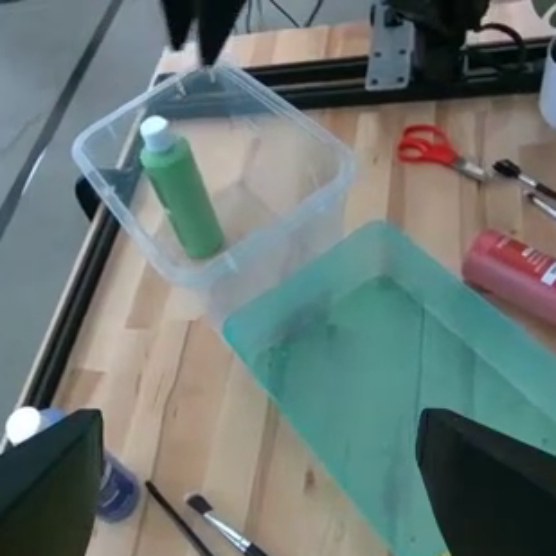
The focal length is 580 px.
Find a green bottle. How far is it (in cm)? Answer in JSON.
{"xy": [166, 153], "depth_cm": 54.4}
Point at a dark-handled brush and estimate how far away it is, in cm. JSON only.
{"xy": [195, 501], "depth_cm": 50.6}
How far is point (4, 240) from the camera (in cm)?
215.1
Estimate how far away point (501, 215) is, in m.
0.582
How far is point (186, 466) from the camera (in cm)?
53.3
